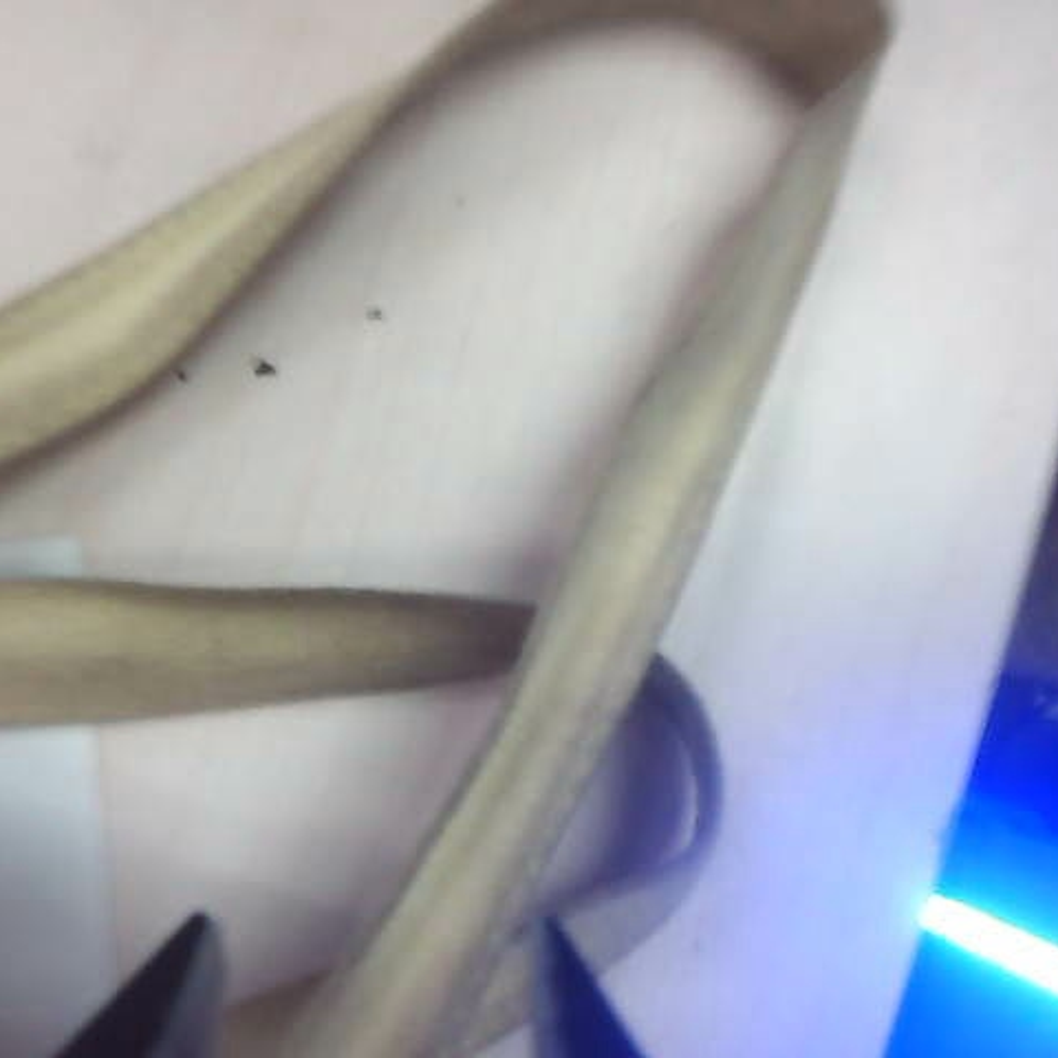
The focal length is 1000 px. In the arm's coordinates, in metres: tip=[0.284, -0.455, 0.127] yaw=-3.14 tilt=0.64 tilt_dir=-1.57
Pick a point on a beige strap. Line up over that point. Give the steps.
Beige strap: pixel (629, 574)
Where the gripper would land: (412, 807)
Error right in the picture ≈ 0.035 m
Error up in the picture ≈ 0.041 m
Picture right, in the arm's axes = (cos(yaw), sin(yaw)) = (cos(-3.14), sin(-3.14)) = (-1.000, -0.002)
Picture up, in the arm's axes = (-sin(yaw), cos(yaw)) = (0.002, -1.000)
Move = error right · picture right + error up · picture up = 0.035 · (-1.000, -0.002) + 0.041 · (0.002, -1.000) = (-0.035, -0.041) m
New position = tip + move = (0.284, -0.455) + (-0.035, -0.041) = (0.249, -0.496) m
Length of the move = √((-0.035)² + (-0.041)²) = 0.054 m
Already lined up (within 0.02 m)? 0.054 ≥ 0.02, so no
